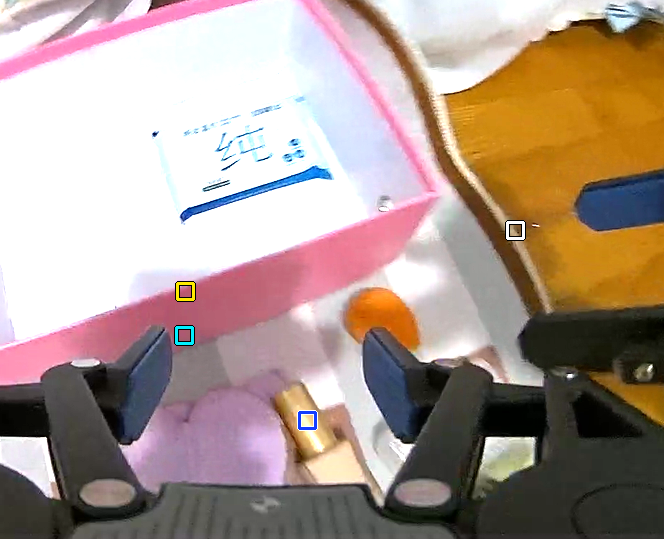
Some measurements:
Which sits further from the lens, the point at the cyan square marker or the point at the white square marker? The point at the white square marker is deeper.
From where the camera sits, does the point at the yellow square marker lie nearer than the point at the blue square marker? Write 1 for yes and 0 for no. 1
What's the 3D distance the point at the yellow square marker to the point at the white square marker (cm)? roughly 28.8 cm
